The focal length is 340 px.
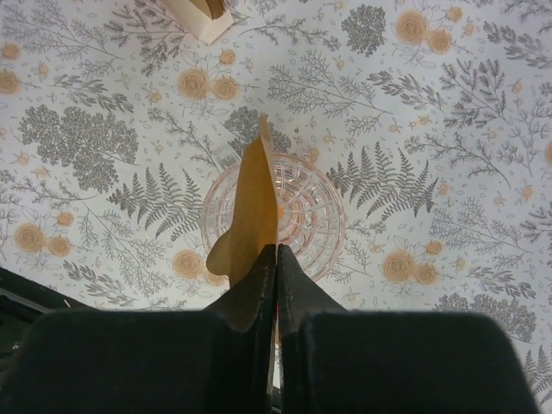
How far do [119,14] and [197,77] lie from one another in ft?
0.406

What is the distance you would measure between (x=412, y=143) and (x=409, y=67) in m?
0.098

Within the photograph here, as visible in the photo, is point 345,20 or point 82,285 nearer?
point 345,20

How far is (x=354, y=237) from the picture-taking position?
1.514ft

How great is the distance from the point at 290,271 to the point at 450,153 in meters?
0.421

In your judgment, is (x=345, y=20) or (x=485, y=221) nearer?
(x=345, y=20)

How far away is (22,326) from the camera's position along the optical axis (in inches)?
18.34

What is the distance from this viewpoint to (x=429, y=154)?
1.475ft

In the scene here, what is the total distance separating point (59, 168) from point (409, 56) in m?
0.481

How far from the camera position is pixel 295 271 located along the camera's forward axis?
10.8 centimetres

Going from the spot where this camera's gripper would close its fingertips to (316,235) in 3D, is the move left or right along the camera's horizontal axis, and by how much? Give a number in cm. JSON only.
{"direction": "right", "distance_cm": 5.3}

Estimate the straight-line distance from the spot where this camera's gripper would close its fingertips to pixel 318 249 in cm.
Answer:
31.8

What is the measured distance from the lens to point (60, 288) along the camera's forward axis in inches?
18.20

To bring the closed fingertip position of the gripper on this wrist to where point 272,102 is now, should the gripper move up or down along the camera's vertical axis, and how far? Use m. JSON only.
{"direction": "up", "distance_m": 0.160}

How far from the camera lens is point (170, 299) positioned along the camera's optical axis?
18.39 inches

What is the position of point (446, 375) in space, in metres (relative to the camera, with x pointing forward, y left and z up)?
(0.029, -0.015, -0.015)

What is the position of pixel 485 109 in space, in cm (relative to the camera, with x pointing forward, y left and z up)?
(44.4, -27.3, 13.4)

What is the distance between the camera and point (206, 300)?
46.8 centimetres

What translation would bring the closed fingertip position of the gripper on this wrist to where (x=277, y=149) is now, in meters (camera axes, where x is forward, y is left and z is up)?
(0.296, 0.001, 0.100)

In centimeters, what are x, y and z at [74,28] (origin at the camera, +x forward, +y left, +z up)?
(42.2, 25.9, 23.1)

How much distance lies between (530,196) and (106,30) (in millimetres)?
603

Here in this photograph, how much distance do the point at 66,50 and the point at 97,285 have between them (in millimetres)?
311

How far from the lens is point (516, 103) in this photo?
1.454ft

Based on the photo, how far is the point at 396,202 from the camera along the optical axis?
0.457 m
